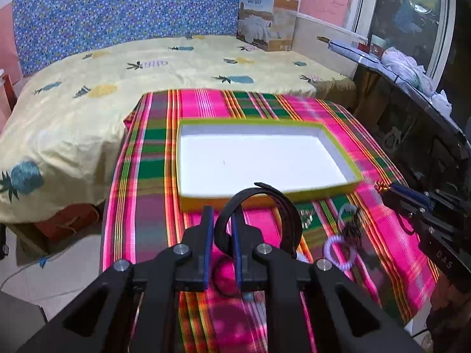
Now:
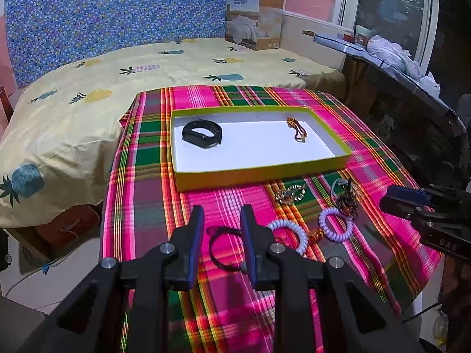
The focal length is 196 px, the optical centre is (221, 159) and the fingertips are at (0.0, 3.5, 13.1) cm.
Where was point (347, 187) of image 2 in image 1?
[354, 215]
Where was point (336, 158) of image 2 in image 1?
[348, 185]
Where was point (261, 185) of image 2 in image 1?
[269, 208]
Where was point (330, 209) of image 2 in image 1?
[335, 237]
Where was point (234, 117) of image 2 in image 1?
[244, 130]
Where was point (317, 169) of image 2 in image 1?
[327, 194]
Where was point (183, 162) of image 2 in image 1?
[188, 177]
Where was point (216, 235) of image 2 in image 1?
[219, 264]
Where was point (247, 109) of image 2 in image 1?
[258, 122]
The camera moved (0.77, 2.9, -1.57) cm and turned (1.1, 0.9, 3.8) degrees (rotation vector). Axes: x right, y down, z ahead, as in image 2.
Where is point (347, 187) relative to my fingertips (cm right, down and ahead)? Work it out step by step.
In image 1: (354, 215)
Lens distortion: too large to triangulate
Depth by eye ≈ 22.9 cm
Right of the camera ≈ 17.5 cm
Down from the camera ≈ 3.9 cm
Offset = (right, down, depth) - fingertips = (17.5, 3.9, 22.9) - (0.0, 3.5, 13.1) = (17.5, 0.4, 9.8) cm
Between the fingers? no
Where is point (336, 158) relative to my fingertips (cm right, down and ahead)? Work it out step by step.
In image 1: (348, 185)
Lens distortion: too large to triangulate
Depth by eye ≈ 26.5 cm
Right of the camera ≈ 17.9 cm
Down from the camera ≈ -0.2 cm
Offset = (right, down, depth) - fingertips = (17.9, -0.2, 26.5) - (0.0, 3.5, 13.1) = (17.9, -3.7, 13.4) cm
Between the fingers? no
